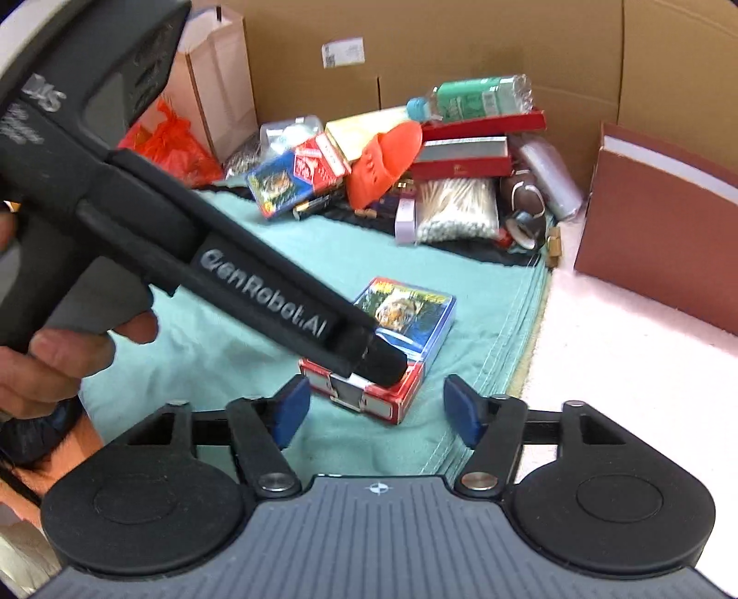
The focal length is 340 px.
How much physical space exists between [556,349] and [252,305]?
0.584 ft

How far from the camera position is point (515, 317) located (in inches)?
8.23

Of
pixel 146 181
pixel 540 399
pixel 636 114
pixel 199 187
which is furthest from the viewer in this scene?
pixel 199 187

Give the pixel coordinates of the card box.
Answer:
[406,317]

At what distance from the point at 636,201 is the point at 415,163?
0.205m

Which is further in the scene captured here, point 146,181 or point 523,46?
point 523,46

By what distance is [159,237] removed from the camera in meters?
0.064

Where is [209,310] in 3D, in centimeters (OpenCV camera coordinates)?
(-12.6, 0.6, 23.1)

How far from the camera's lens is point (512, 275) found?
0.252 m

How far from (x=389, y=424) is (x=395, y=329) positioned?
56mm

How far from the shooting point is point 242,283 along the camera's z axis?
74 mm

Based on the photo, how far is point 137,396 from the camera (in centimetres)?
16.6

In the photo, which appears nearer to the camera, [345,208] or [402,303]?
[402,303]

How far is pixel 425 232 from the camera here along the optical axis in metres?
0.296

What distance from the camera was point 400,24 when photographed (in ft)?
1.158

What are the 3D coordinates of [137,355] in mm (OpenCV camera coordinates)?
(-169, 37, 194)

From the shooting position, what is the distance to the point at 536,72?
316mm

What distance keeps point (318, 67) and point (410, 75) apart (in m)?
0.162
